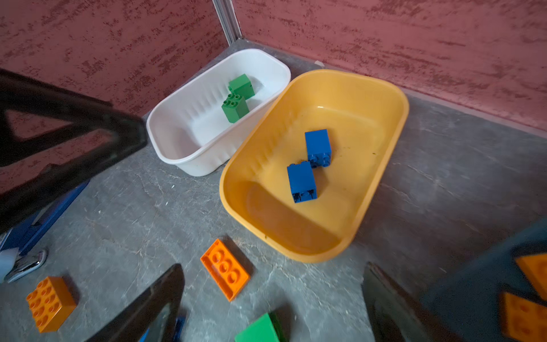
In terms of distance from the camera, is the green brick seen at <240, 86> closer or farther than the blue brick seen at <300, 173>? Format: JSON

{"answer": "farther"}

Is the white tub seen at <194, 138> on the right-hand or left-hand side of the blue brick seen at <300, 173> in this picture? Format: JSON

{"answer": "left"}

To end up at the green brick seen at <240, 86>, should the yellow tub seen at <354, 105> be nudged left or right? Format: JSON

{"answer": "left"}

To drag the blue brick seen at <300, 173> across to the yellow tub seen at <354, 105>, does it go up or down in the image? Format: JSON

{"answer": "up"}

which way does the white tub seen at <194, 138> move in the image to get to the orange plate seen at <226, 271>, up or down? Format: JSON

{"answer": "down"}

